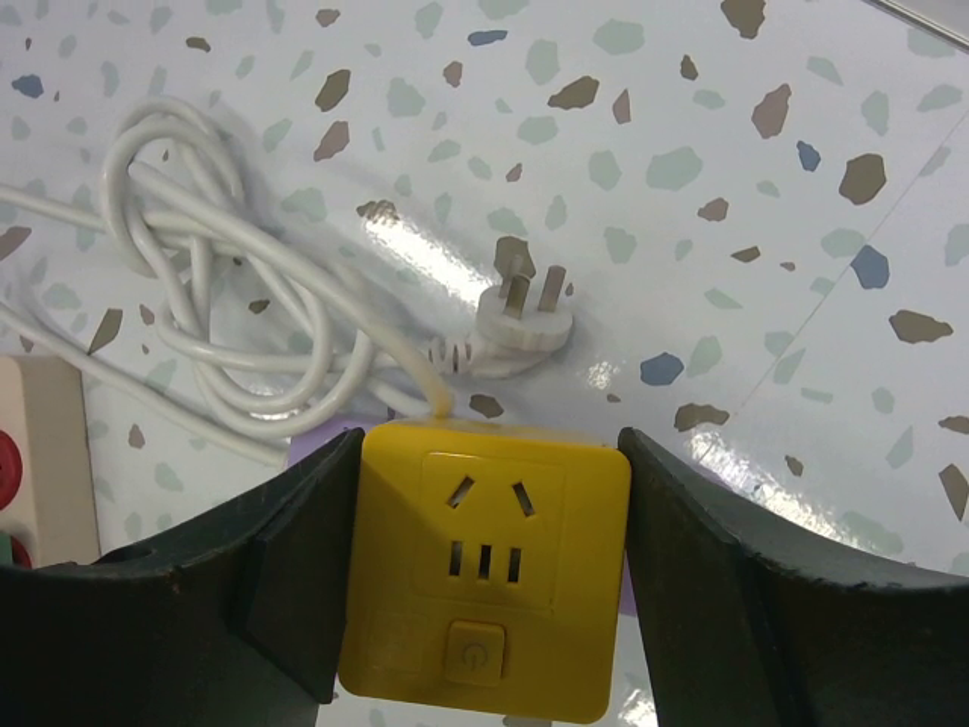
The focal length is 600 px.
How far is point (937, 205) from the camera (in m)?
0.207
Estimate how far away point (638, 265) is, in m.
0.227
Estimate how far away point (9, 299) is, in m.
0.288
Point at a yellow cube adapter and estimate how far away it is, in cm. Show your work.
Position in the image: (489, 533)
Edge pixels: (351, 553), (619, 582)
Span in the image = sqrt((619 - 351)^2 + (582 - 553)^2) = 270 px
Real span: about 5.5 cm
Distance from the camera = focal length * real span / span in the image = 600 * 5.5 / 270 = 12.2 cm
